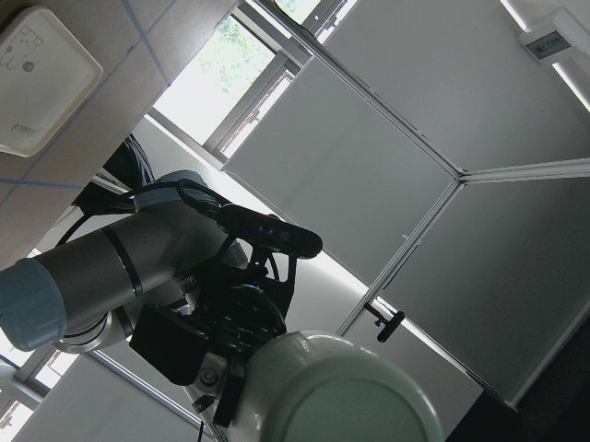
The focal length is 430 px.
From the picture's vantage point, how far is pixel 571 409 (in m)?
2.289

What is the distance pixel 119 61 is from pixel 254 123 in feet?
5.985

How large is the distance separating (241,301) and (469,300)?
252.6 centimetres

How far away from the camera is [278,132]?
2.295 metres

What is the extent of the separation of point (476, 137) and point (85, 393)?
228.5 centimetres

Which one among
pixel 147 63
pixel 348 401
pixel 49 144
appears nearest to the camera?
pixel 348 401

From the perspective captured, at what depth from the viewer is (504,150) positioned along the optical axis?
2.480 meters

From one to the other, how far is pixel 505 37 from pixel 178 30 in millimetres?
2112

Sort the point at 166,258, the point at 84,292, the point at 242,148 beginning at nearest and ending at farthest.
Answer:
the point at 84,292
the point at 166,258
the point at 242,148

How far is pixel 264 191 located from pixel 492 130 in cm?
136.2

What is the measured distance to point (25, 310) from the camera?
0.350 meters

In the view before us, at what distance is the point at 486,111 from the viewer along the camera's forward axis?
244.6cm

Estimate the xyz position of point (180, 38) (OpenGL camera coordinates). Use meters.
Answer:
(-0.289, 0.466, -1.078)

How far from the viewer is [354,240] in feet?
7.869

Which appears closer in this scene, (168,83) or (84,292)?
(84,292)

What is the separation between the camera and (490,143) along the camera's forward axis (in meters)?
2.466

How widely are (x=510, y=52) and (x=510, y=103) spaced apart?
284mm

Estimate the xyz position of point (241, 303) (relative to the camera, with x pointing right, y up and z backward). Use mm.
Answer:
(-40, -61, -322)

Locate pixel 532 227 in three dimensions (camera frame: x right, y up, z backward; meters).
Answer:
(1.431, -0.030, -2.578)

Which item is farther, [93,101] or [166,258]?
[93,101]

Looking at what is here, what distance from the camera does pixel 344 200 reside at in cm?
236.8

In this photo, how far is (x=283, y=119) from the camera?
2291mm

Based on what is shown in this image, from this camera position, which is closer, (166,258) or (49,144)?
(166,258)
